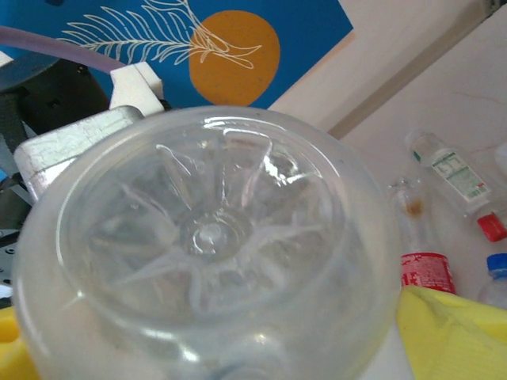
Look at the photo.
How much do the fingers need to go left or right to get in line with the bottle at <425, 267> in millimetres?
=> 192 mm right.
What advance is still needed to bring the fingertips level with the bottle at <425, 267> in millimetres?
=> 206 mm.
